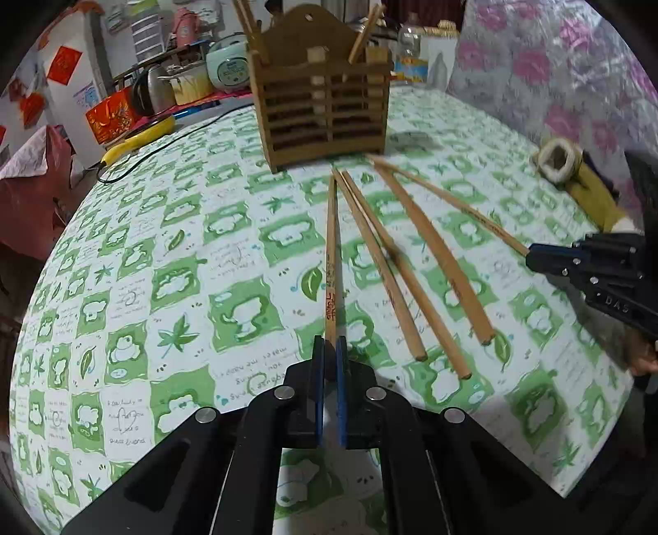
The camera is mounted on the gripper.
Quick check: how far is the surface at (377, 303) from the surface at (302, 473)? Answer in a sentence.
I get 10.4 centimetres.
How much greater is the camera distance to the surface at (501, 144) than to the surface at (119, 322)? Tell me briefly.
Something like 19.9 centimetres.
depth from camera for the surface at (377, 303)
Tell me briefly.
Roughly 15.1 centimetres from the viewpoint.
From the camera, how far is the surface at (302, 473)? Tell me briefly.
9.2 centimetres from the camera.
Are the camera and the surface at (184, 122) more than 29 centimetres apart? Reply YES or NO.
YES
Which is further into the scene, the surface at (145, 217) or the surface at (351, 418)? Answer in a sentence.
The surface at (145, 217) is deeper.
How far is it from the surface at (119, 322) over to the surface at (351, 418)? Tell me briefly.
Approximately 17.9 centimetres.
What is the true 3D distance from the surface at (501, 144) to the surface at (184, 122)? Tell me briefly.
About 76.6 centimetres.
